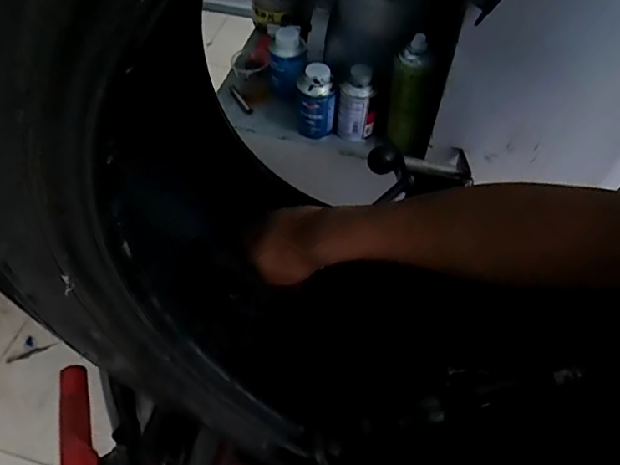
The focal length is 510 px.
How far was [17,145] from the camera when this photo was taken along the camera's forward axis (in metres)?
0.222

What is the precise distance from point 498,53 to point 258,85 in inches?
15.50

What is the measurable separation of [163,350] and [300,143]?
0.535 m

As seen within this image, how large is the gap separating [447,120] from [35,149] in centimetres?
62.5

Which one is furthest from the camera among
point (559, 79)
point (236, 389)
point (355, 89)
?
point (355, 89)

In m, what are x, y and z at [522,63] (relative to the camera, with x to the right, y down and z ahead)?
(0.278, -0.220, 0.664)

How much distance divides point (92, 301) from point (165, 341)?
0.065 metres

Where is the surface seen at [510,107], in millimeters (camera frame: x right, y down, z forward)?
(277, -172, 700)

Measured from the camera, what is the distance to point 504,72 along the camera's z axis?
0.679m

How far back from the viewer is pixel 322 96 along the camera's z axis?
777mm

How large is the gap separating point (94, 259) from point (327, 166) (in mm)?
571

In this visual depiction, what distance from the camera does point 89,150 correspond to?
24.6 centimetres

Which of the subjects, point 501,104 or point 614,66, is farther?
point 501,104

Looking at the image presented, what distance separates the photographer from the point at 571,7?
0.589 meters

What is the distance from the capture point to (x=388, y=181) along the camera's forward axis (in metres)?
0.789

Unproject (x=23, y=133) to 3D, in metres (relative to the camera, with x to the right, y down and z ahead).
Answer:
(-0.123, -0.043, 0.218)

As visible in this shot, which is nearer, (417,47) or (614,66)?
(614,66)

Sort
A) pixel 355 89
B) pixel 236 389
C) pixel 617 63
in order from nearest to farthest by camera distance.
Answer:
pixel 236 389
pixel 617 63
pixel 355 89

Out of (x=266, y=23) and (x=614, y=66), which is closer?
(x=614, y=66)

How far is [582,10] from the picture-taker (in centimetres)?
58.0

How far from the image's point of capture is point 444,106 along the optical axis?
0.732 meters

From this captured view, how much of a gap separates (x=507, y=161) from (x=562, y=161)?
0.075 meters

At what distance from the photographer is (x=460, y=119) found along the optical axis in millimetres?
742
